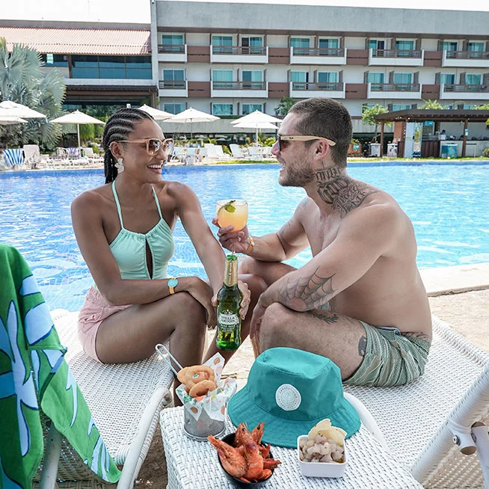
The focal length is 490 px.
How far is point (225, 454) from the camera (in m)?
1.22
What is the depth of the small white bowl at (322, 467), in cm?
124.9
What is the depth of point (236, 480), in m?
1.19
